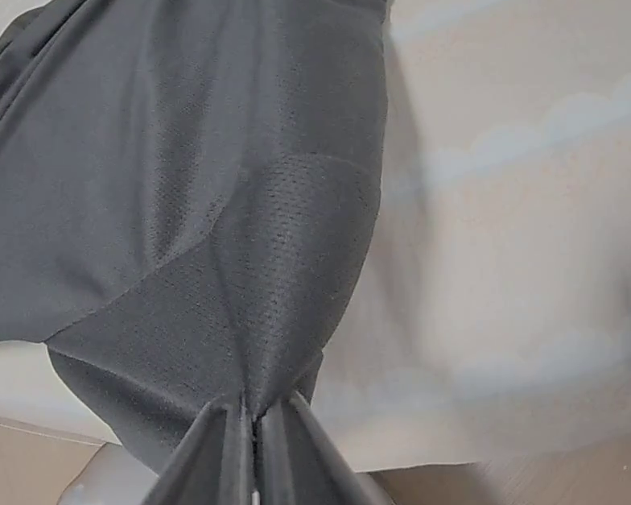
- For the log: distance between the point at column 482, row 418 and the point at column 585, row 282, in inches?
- 2.2 in
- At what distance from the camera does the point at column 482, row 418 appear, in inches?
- 5.6 in
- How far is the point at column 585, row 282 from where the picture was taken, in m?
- 0.129 m
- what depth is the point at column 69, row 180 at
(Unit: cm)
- 22.7 cm
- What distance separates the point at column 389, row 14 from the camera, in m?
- 0.185 m
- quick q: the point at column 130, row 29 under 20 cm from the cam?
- no
